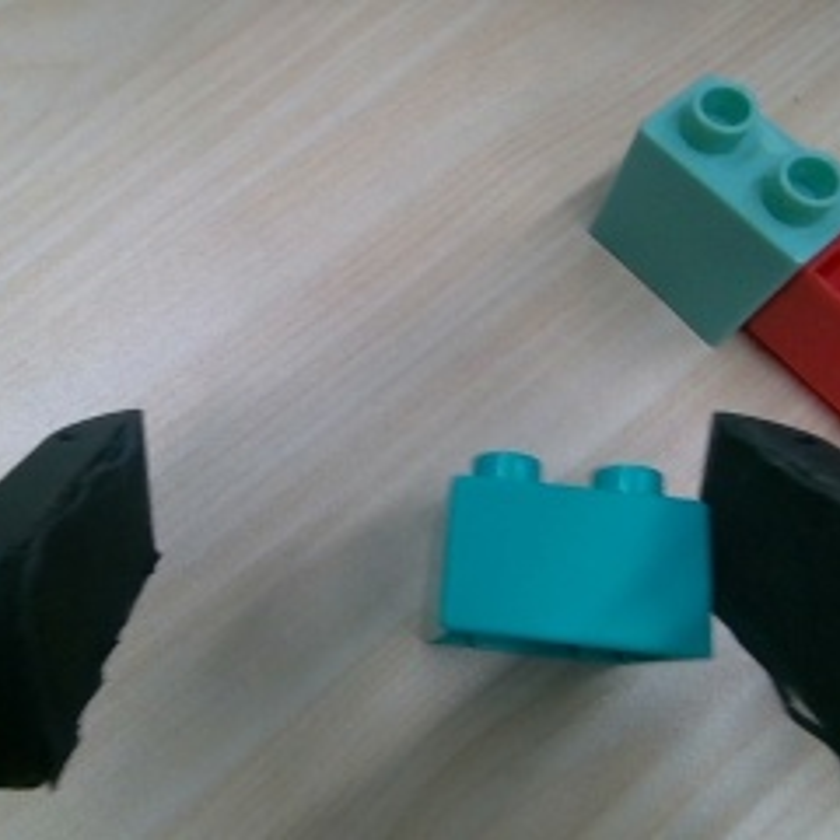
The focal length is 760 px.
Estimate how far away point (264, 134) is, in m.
0.151
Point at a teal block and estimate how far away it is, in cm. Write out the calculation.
Pixel: (729, 201)
Edge pixels: (642, 124), (793, 275)
Size in pixels = √((793 - 642)² + (275 - 124)²) = 214 px
Actual size ≈ 3.2 cm
Distance from the camera = focal length · actual size / size in pixels = 760 · 3.2 / 214 = 11.4 cm
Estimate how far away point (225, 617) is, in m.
0.121
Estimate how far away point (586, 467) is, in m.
0.127
